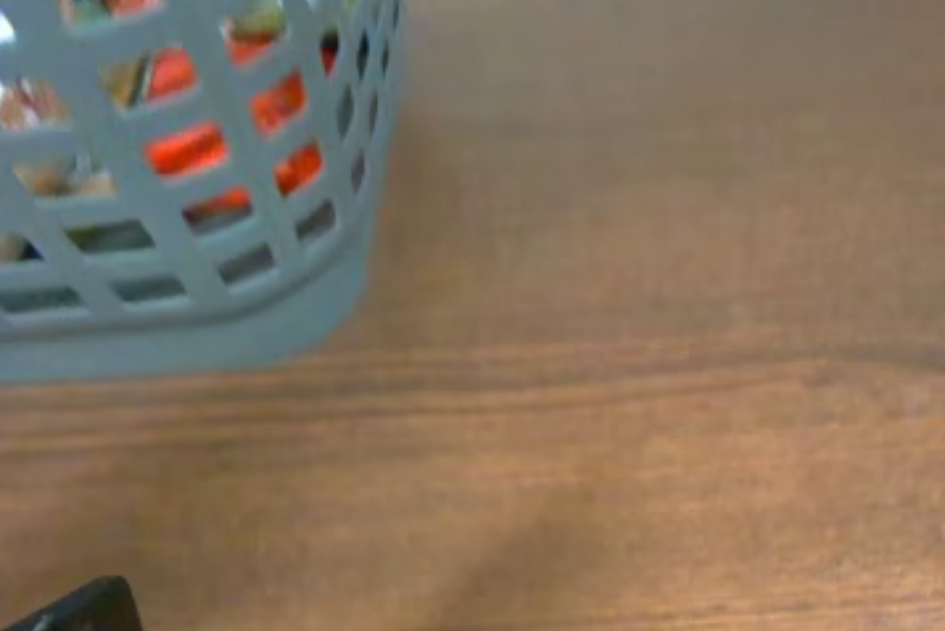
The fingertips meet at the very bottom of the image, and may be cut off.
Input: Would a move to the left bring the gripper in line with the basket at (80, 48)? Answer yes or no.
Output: Yes.
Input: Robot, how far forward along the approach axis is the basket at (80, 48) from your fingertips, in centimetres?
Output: 12.4 centimetres.
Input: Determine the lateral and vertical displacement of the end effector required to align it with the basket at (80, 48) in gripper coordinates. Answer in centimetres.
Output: 11.6 centimetres to the left; 4.5 centimetres up.
